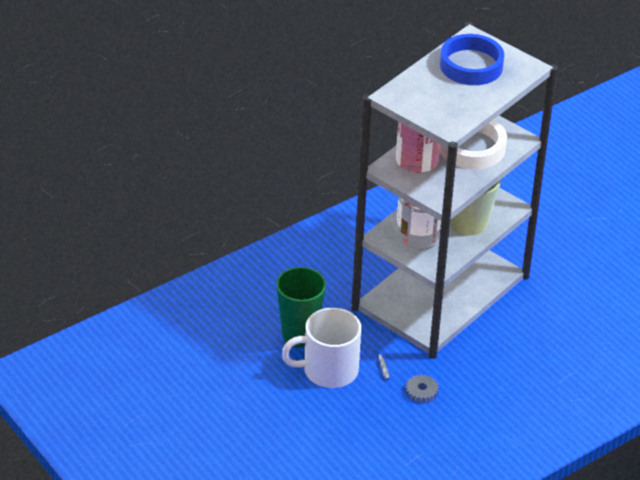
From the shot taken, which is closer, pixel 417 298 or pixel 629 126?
pixel 417 298

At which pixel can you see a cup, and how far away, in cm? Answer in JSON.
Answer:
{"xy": [298, 300], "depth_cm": 303.3}

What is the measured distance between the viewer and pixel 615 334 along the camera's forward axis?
315.6 centimetres

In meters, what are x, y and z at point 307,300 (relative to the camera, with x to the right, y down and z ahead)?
(-0.018, 0.089, 3.034)

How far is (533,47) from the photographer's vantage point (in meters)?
4.852

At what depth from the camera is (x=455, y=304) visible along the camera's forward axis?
3.176 metres

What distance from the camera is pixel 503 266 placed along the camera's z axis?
324.3 centimetres

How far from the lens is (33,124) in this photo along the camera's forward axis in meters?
4.584

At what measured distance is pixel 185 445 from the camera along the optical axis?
2.961 metres

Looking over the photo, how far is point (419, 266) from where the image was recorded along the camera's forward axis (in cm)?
304.0

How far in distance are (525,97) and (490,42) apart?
1.758 meters

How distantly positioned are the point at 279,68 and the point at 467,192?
6.088ft

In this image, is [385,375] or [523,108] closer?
[385,375]

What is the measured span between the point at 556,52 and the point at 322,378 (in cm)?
198.7

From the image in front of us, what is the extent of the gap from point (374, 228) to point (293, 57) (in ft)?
5.741

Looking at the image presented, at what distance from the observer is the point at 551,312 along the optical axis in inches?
125.49

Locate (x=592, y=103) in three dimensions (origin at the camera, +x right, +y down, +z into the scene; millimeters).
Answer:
(474, -237, 3577)

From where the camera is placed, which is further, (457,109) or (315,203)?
(315,203)
